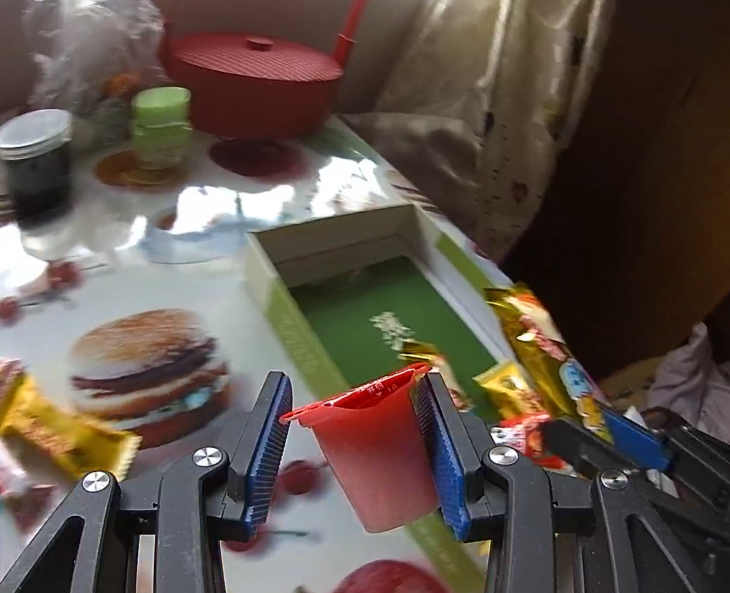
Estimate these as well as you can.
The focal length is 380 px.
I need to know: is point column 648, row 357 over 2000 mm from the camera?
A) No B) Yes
A) No

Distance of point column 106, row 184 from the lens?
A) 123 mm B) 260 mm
B) 260 mm

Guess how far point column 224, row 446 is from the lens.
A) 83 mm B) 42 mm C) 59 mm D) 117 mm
A) 83 mm

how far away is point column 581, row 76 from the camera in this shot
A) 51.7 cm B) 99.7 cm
A) 51.7 cm

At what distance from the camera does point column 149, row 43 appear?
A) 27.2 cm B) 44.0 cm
A) 27.2 cm

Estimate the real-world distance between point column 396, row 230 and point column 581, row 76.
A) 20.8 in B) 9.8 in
A) 20.8 in

